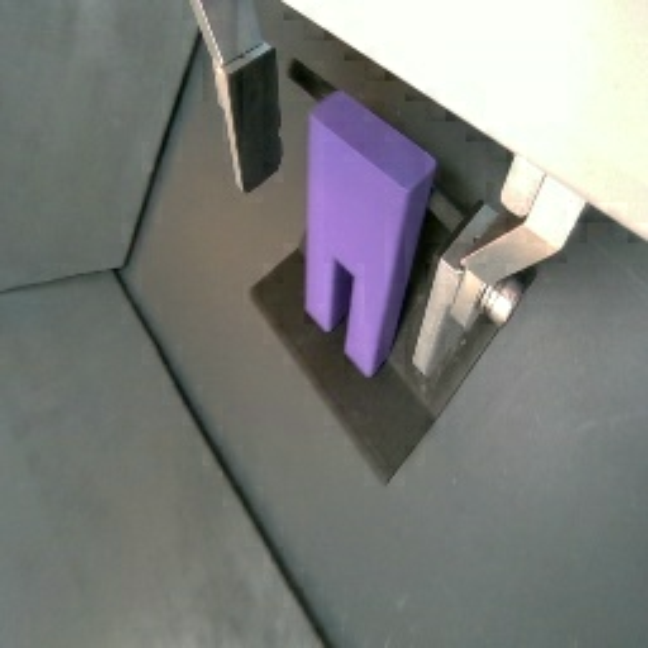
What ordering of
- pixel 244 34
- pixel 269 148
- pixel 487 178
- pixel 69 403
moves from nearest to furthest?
pixel 244 34 < pixel 269 148 < pixel 487 178 < pixel 69 403

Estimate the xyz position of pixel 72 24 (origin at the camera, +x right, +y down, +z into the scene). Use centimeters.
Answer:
(-18.4, -17.0, 29.5)

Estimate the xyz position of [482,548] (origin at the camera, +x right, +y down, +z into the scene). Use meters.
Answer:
(0.092, 0.094, 0.218)

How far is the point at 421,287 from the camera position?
8.65 inches

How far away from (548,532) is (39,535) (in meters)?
0.350

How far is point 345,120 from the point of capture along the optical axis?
0.527ft

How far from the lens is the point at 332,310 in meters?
0.225

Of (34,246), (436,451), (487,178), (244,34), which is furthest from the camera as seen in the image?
(34,246)

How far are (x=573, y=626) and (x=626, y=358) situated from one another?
0.105 meters

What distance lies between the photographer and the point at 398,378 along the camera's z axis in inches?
9.02

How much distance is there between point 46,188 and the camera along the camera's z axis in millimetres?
345

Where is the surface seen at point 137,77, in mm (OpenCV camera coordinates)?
(-142, -148, 312)

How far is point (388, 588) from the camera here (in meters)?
0.252

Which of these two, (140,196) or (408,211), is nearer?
(408,211)

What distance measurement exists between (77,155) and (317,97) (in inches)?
10.12

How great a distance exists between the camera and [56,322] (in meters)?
0.368

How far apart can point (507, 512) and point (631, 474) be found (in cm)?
5.7

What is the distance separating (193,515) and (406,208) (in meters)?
0.248

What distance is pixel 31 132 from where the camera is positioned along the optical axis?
1.068 ft

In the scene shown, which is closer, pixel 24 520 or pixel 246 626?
pixel 246 626

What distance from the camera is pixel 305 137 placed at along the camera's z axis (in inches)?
10.35

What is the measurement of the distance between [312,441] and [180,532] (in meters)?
0.119
